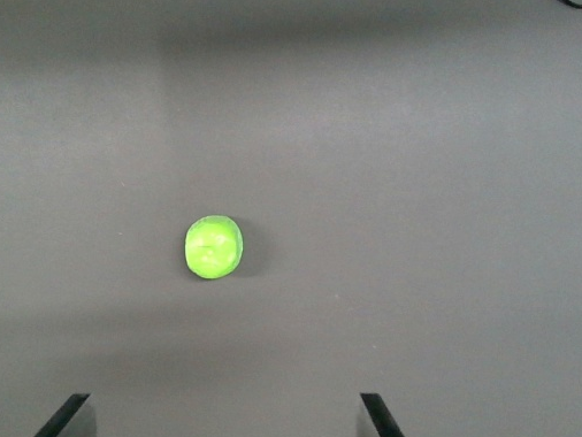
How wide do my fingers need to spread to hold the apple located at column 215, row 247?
around 0.069 m

